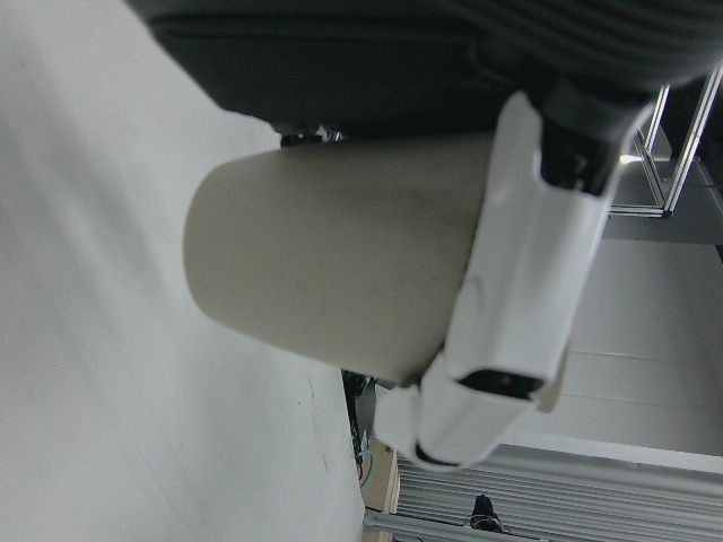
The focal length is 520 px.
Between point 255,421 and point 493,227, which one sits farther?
point 255,421

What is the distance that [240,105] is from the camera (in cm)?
9.4

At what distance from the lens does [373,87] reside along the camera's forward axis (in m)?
0.084

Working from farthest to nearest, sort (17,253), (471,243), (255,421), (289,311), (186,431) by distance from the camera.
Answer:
(255,421) → (186,431) → (17,253) → (289,311) → (471,243)

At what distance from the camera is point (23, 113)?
0.247 metres

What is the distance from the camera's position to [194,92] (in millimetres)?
388

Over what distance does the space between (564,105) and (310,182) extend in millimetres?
67

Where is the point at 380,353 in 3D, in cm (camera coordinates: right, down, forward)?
(0.4, 1.9, 11.5)

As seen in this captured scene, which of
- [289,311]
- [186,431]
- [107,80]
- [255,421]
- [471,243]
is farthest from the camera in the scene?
[255,421]

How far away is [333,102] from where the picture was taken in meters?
0.088

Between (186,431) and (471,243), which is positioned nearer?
(471,243)

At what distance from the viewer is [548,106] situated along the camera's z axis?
0.072 m

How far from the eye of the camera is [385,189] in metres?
0.112

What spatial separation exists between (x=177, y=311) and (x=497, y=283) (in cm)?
34.8

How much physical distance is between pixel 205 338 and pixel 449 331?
364 mm

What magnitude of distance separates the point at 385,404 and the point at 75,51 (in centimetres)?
26.1

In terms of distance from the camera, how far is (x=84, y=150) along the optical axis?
0.938ft

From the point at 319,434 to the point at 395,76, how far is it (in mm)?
777

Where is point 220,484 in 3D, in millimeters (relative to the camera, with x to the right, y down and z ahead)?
(-132, 201, 484)

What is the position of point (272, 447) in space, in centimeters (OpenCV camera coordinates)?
(-10.5, 20.8, 60.8)

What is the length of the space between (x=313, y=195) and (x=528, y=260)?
58 millimetres

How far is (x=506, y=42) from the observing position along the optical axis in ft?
0.226
